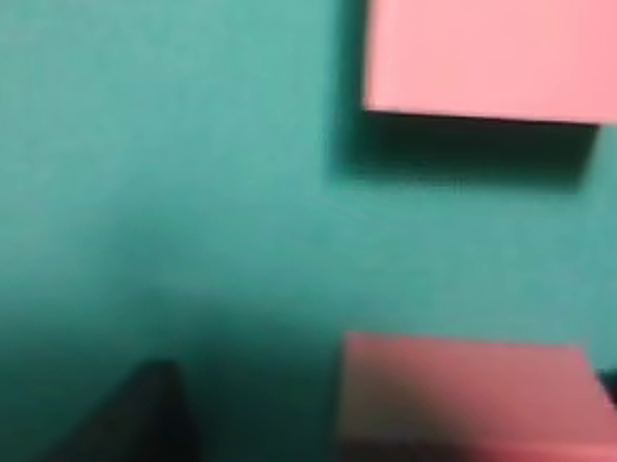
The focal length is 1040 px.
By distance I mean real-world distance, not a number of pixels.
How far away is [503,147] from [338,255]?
0.079 feet

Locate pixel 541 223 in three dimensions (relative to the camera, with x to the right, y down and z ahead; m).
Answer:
(0.029, -0.001, 0.126)

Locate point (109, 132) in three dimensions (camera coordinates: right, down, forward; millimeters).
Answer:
(-24, -12, 127)

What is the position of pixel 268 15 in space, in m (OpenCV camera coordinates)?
(-0.005, -0.026, 0.123)

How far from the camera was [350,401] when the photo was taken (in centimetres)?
10.8

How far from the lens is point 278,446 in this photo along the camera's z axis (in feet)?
0.44

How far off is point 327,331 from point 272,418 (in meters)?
0.01

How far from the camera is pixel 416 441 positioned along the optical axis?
0.324 feet

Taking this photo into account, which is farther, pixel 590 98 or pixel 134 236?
pixel 134 236

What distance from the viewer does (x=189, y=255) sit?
130mm

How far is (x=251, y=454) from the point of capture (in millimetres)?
136

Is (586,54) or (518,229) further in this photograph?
(518,229)

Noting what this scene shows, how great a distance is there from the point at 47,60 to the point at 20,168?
1.4 centimetres

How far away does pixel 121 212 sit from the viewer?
129mm

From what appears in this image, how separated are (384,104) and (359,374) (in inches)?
1.33

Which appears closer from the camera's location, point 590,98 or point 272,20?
point 590,98

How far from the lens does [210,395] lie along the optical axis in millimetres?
134

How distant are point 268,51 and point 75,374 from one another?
1.84 inches

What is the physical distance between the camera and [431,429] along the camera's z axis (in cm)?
10.2

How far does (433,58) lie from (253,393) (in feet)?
0.18

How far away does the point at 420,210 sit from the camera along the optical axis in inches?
4.98
